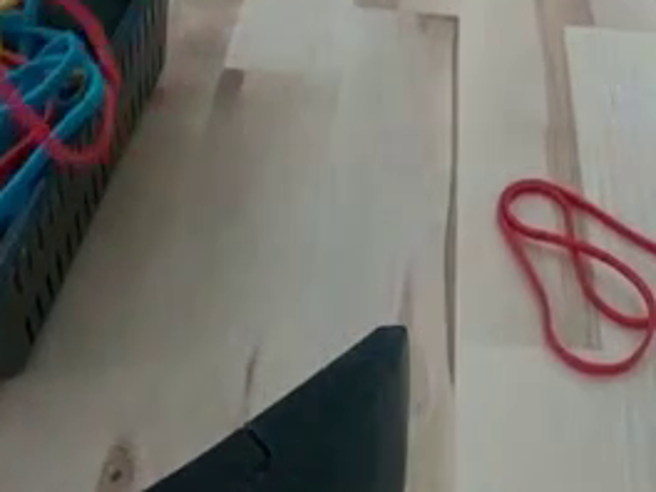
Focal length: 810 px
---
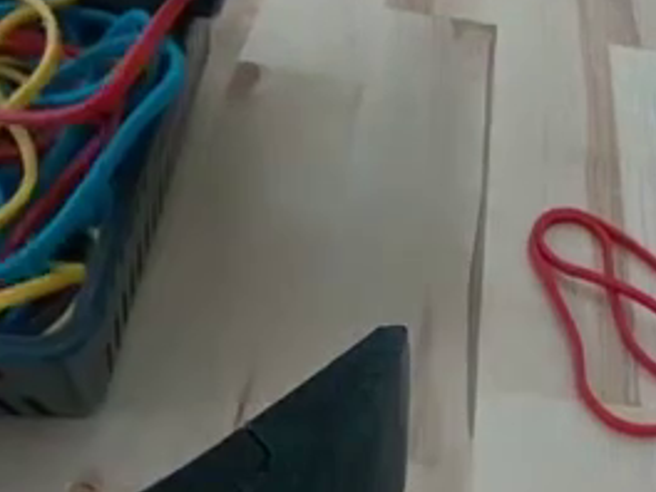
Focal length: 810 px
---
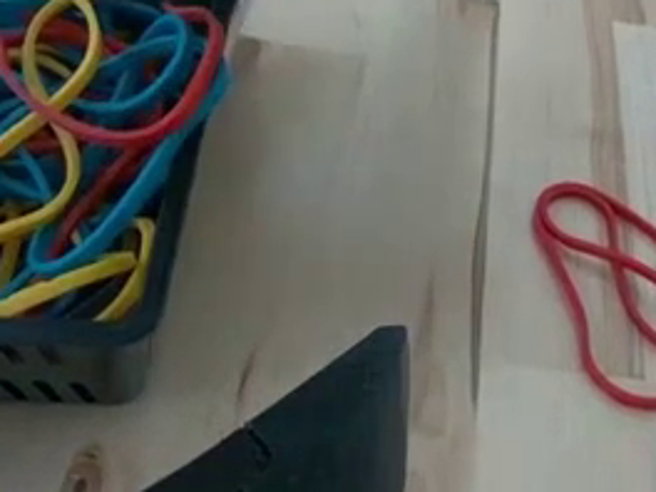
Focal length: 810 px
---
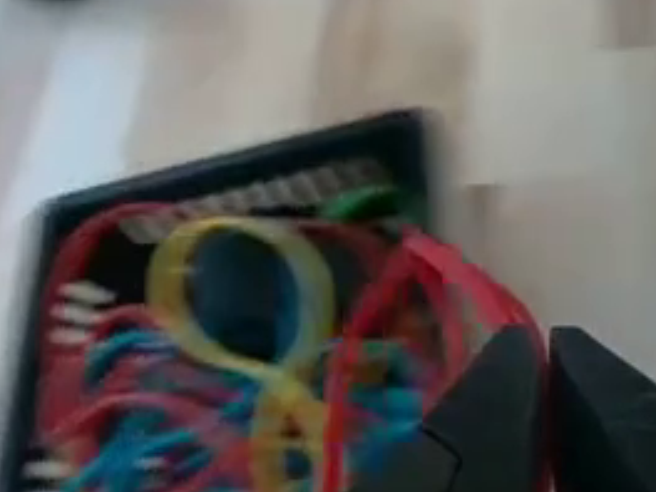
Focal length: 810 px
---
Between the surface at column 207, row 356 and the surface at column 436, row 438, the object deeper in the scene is the surface at column 207, row 356.
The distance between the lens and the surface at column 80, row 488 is 8 in.
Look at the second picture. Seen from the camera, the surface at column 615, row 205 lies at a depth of 10 in.
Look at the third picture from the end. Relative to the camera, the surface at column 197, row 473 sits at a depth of 3 in.
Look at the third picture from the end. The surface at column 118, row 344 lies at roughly 8 in from the camera.
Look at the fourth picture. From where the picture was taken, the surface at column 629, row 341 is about 8 in away.
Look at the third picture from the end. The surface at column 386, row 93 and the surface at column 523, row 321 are 4 in apart.
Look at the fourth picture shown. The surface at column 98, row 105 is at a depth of 13 in.
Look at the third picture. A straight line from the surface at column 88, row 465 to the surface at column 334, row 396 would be 5 in long.
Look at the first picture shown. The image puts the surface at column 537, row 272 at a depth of 10 in.
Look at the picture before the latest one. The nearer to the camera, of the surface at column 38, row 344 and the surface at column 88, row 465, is the surface at column 38, row 344.
